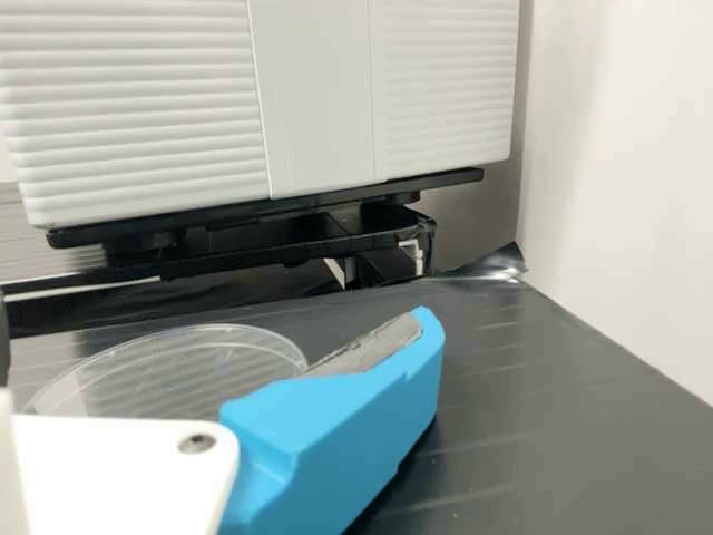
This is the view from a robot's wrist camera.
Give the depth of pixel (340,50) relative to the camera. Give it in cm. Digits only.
28.8

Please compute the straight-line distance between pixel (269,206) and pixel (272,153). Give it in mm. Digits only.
38

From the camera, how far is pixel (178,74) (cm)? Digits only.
26.1

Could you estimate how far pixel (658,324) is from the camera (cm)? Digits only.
32.5

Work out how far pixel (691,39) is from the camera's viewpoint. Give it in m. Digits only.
0.267

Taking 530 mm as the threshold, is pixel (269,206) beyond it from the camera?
Nope.

